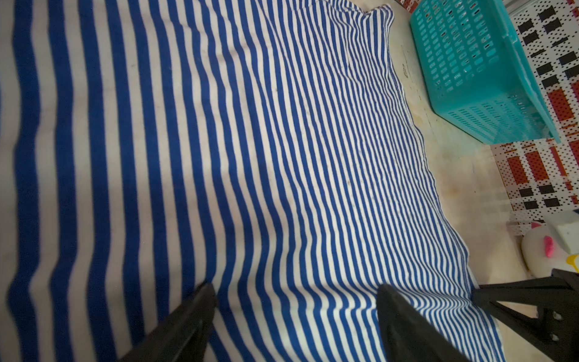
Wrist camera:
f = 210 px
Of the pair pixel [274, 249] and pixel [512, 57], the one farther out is pixel [512, 57].
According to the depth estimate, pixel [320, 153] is 161 millimetres from the camera.
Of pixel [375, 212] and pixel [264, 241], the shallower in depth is pixel [264, 241].
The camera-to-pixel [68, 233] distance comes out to 77 millimetres.
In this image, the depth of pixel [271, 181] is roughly 131 millimetres.
